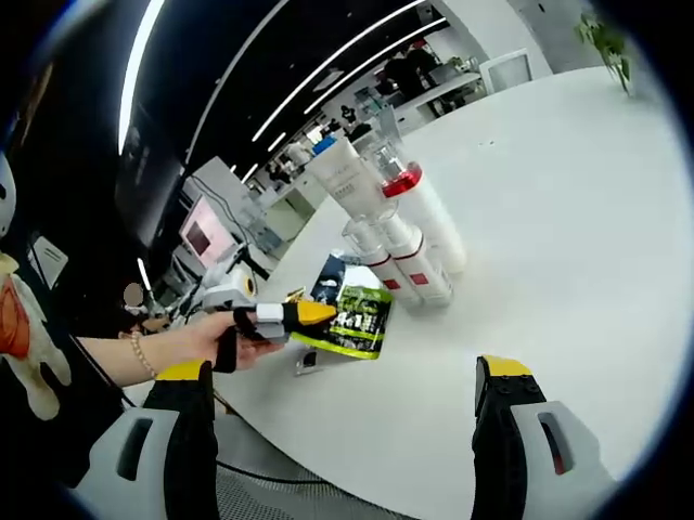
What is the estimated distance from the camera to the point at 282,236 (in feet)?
12.74

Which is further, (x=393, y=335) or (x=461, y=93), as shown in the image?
(x=461, y=93)

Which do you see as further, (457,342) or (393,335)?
(393,335)

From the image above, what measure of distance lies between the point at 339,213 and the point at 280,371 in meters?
0.50

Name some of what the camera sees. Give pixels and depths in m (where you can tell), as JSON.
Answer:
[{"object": "red collar", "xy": [403, 184], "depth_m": 0.188}, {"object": "white worktop", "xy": [563, 206]}, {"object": "white tube", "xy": [338, 173], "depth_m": 0.223}, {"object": "green-and-black sachet", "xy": [352, 321], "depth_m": 0.273}]

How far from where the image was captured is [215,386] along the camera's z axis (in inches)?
17.32

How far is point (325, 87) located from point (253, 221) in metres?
3.71

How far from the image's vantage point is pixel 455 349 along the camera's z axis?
0.591 ft

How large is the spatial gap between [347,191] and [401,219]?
0.08m

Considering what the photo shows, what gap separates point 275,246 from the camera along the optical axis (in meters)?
4.28

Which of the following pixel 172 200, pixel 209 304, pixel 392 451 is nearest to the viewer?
pixel 392 451

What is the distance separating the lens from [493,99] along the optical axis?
577 mm

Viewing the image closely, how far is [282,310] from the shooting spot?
267mm

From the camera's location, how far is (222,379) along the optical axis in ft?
1.44

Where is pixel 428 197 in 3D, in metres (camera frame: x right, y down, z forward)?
(0.079, -0.058, 0.194)

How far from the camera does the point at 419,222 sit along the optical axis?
20.7 cm

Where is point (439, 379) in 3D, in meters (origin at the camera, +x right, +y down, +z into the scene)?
(0.086, 0.105, 0.170)

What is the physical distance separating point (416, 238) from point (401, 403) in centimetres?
15.0
